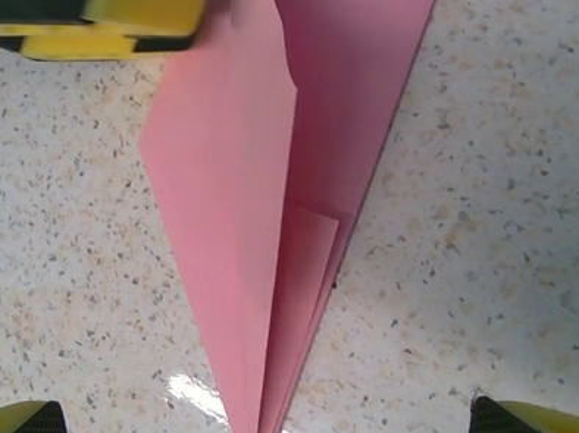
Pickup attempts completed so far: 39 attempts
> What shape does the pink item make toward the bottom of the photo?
a narrow point
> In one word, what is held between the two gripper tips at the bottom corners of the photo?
nothing
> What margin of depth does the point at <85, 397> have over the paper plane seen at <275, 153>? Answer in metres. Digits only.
0.030
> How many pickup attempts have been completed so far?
39 attempts
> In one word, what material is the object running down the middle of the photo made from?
paper
